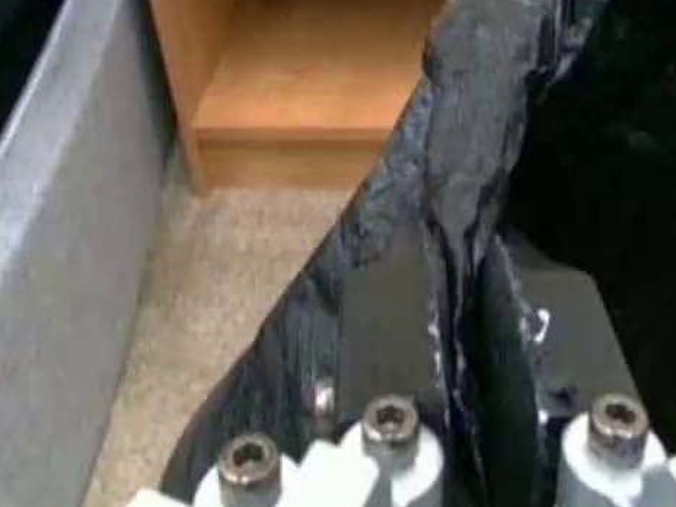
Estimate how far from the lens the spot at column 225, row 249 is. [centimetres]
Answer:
71.9 cm
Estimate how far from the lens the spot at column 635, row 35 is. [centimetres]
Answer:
17.6 cm
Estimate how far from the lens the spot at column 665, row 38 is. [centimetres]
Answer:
18.1 cm
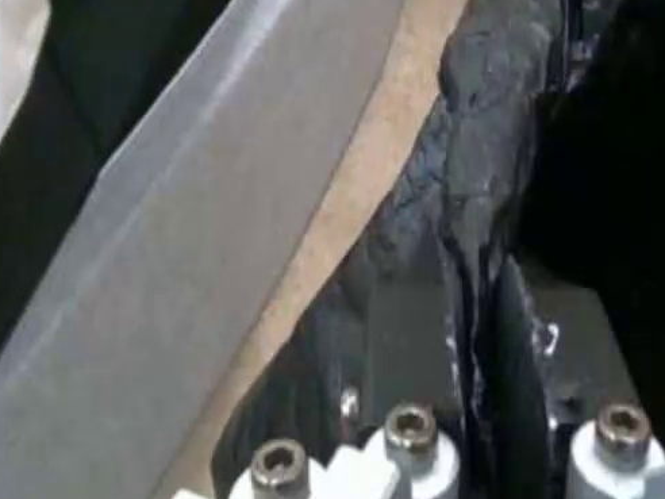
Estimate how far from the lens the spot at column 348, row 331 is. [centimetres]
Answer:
13.4 cm
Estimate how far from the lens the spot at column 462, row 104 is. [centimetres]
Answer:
13.6 cm
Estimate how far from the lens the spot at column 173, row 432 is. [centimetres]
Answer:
56.7 cm
